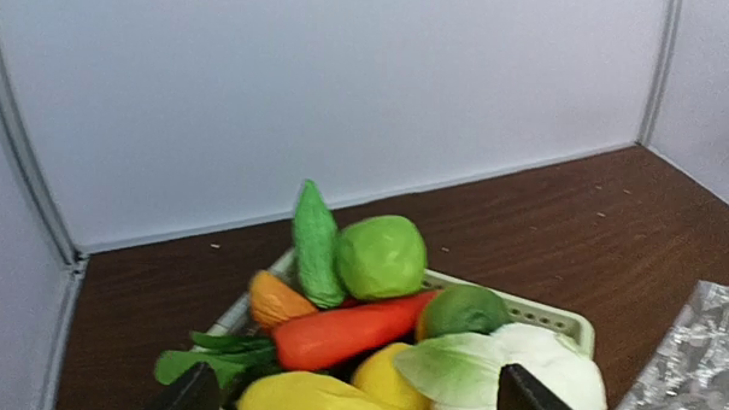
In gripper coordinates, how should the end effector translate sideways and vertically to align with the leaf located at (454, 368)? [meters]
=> Right by 0.056 meters; down by 0.099 meters.
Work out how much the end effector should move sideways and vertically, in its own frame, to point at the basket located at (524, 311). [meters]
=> Right by 0.150 meters; down by 0.157 meters.
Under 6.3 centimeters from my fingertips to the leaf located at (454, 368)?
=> No.
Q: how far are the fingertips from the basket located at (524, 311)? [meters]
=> Approximately 0.287 meters.
